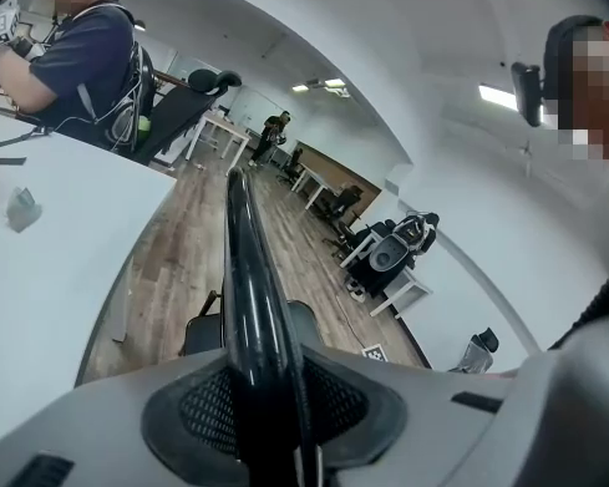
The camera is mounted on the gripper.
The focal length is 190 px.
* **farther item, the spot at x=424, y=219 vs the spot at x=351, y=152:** The spot at x=351, y=152.
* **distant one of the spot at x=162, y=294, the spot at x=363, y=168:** The spot at x=363, y=168.
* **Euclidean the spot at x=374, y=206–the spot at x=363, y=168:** 1.11 m.
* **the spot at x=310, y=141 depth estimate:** 5.48 m.
